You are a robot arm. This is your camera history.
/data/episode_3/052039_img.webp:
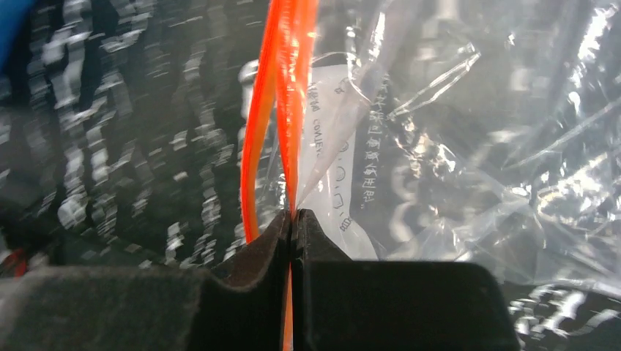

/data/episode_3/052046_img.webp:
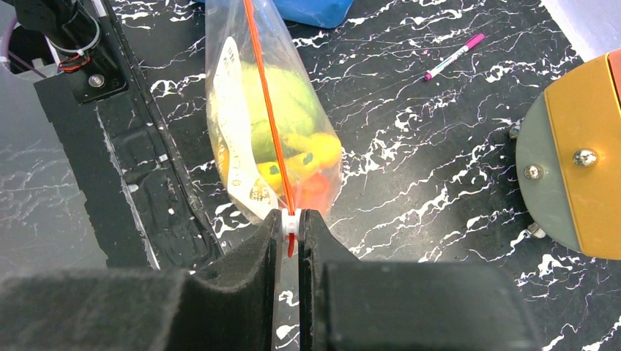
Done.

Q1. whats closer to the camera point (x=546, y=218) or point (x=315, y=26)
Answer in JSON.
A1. {"result": "point (x=546, y=218)"}

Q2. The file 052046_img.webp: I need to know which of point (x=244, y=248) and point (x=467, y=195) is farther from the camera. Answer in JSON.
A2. {"result": "point (x=467, y=195)"}

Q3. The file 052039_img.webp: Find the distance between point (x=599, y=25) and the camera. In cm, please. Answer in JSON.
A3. {"result_cm": 21.4}

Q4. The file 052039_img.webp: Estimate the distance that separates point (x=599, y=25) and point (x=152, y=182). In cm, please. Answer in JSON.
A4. {"result_cm": 37.5}

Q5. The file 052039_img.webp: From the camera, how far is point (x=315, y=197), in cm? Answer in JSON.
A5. {"result_cm": 26.4}

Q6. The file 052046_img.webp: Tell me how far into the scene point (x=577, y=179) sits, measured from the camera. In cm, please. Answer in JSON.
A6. {"result_cm": 37.5}

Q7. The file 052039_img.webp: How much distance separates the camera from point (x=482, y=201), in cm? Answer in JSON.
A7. {"result_cm": 24.9}

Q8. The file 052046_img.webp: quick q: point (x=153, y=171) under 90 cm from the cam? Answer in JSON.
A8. {"result": true}

